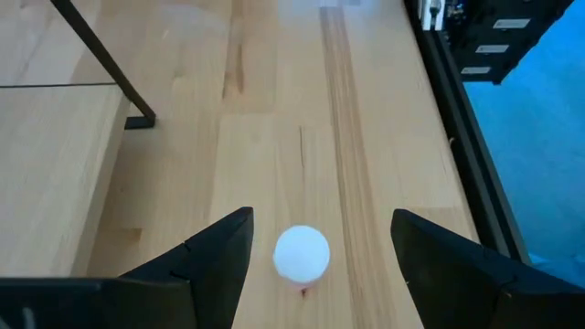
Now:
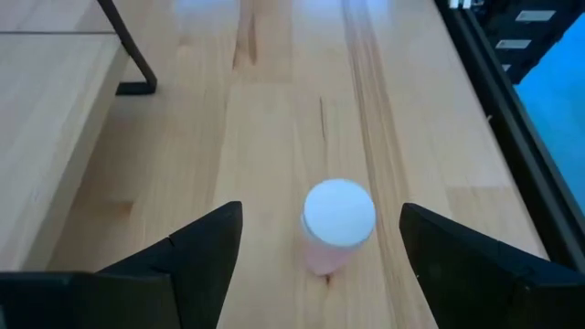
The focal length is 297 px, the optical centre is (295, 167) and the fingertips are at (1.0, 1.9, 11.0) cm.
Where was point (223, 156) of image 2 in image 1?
[216, 186]
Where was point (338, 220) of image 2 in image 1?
[301, 260]
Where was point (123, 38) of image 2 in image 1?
[124, 88]
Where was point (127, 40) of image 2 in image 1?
[128, 89]
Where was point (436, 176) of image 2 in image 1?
[399, 199]
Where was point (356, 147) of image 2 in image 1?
[331, 175]
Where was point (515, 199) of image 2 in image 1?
[466, 218]
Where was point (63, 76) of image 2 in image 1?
[77, 127]
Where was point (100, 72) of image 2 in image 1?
[108, 121]
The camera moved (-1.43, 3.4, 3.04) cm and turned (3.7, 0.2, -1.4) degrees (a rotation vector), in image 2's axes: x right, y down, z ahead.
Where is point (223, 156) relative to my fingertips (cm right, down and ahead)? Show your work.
In image 1: (216, 186)
Lens distortion: small
Without the rotation = (216, 186) rotated by (-3.7, -0.2, 1.4) degrees = (214, 203)
Parallax in y = 203 - 156 = 47 px
Pixels from centre = 203 - 167 = 36 px
Depth = (focal length · move down - pixels from centre · move ahead) / parallax = (297 · 3.4 - 36 · 3.04) / 47 = (1009.8 - 109.44) / 47 = 900.36 / 47 = 19.2 cm
Right of the camera = (x - centre x) · depth / focal length = (223 - 295) · 19.2 / 297 = -4.7 cm
Down from the camera = (y - centre y) · depth / focal length = (156 - 167) · 19.2 / 297 = -0.7 cm
Offset = (right, down, depth) - fingertips = (-4.7, -0.7, 19.2) - (1.0, 1.9, 11.0) = (-5.7, -2.6, 8.2) cm
Between the fingers? no
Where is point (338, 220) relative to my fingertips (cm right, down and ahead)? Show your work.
In image 1: (301, 260)
Lens distortion: small
Without the rotation = (301, 260) rotated by (-3.7, -0.2, 1.4) degrees = (298, 282)
Parallax in y = 282 - 220 = 62 px
Pixels from centre = 282 - 167 = 115 px
Depth = (focal length · move down - pixels from centre · move ahead) / parallax = (297 · 3.4 - 115 · 3.04) / 62 = (1009.8 - 349.6) / 62 = 660.2 / 62 = 10.6 cm
Right of the camera = (x - centre x) · depth / focal length = (338 - 295) · 10.6 / 297 = 1.5 cm
Down from the camera = (y - centre y) · depth / focal length = (220 - 167) · 10.6 / 297 = 1.9 cm
Offset = (right, down, depth) - fingertips = (1.5, 1.9, 10.6) - (1.0, 1.9, 11.0) = (0.5, 0.0, -0.4) cm
Between the fingers? yes
